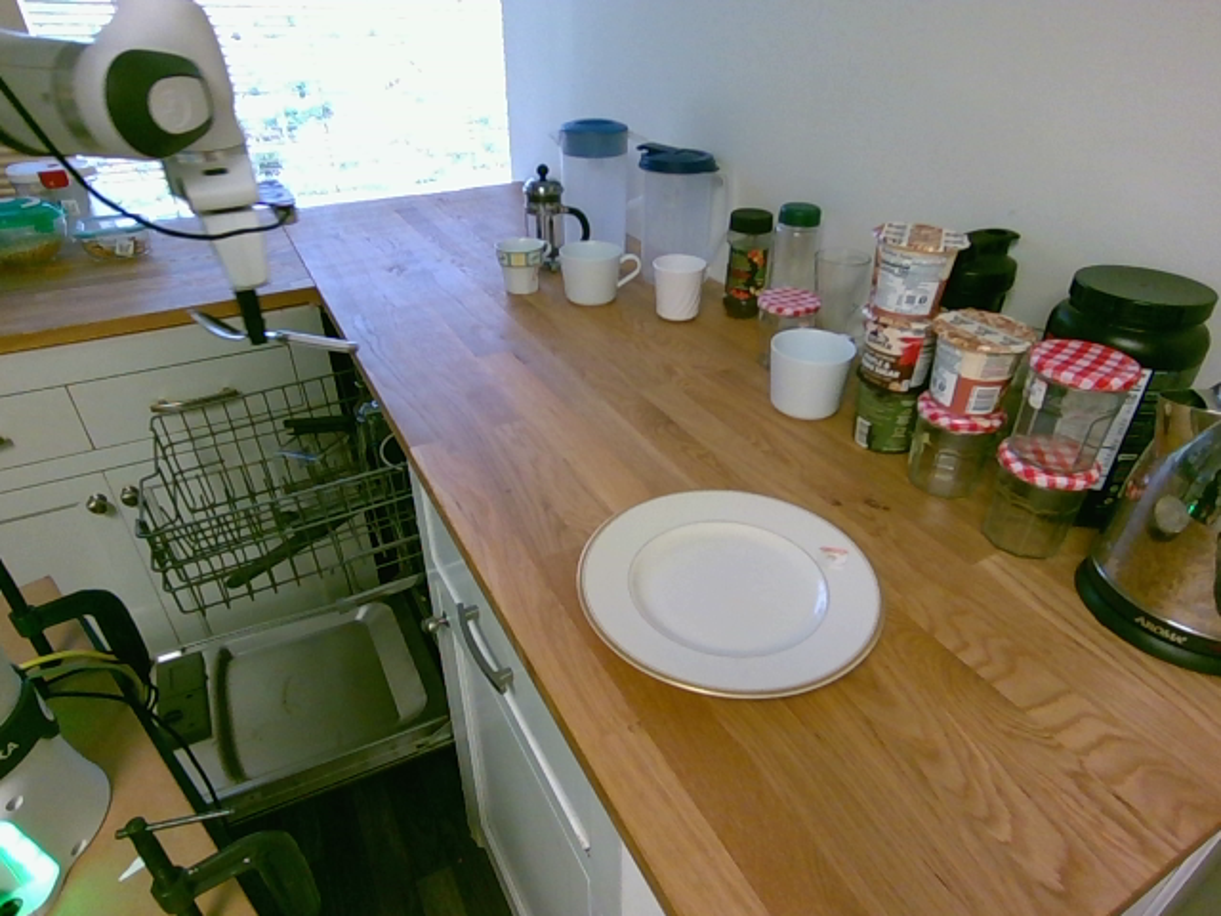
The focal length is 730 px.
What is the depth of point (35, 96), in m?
0.605
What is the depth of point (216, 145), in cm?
71.4
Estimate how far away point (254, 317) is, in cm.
84.1
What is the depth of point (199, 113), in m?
0.661
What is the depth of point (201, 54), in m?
0.674
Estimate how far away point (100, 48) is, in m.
0.597
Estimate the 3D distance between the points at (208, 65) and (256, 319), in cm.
26.5
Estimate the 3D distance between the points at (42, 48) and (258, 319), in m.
0.306
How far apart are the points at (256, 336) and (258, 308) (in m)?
0.038
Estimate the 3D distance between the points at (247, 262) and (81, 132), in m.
0.161
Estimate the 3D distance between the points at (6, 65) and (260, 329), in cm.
31.8
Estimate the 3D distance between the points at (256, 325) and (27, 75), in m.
0.303
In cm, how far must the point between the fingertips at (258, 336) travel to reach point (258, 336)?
1.1
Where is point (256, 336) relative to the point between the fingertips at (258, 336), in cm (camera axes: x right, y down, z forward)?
0.3, 0.2, -1.1
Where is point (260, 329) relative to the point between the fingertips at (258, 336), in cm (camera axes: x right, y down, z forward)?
0.9, -0.7, -1.4
